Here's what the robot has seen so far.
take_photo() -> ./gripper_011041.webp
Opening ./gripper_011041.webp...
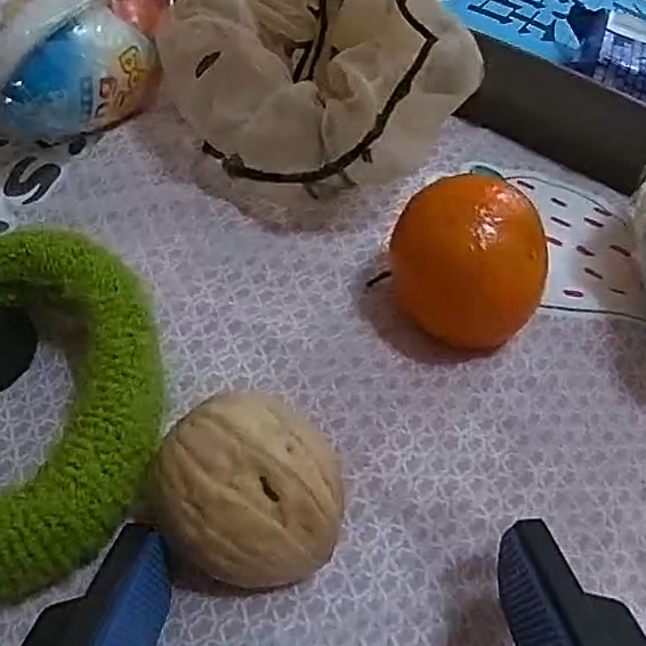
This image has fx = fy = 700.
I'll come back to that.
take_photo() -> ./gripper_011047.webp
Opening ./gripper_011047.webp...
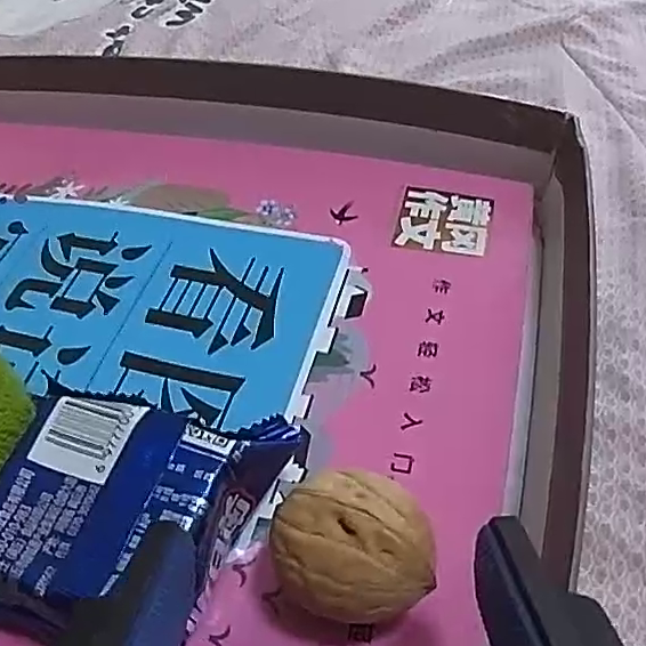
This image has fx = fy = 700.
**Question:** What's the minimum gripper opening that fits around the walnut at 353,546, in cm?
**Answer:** 3.3 cm

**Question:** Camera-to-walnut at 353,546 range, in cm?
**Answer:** 13.0 cm

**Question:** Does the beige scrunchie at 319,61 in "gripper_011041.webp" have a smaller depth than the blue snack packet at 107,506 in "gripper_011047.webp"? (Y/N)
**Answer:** N

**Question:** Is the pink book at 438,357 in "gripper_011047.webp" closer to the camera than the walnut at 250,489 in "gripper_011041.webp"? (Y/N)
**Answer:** N

